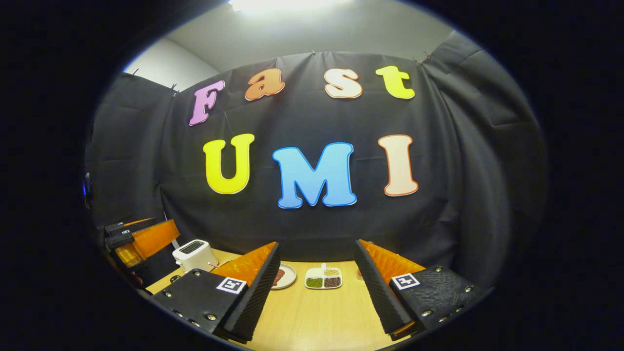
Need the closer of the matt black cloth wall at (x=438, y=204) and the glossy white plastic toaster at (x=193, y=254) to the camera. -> the glossy white plastic toaster
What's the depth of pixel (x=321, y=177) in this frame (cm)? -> approximately 65.9 cm
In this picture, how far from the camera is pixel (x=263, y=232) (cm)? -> approximately 71.3 cm
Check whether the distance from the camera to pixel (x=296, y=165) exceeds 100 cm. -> no
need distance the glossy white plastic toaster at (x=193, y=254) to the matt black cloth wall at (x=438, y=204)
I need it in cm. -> approximately 119.8 cm
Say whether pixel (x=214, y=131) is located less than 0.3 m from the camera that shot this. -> no
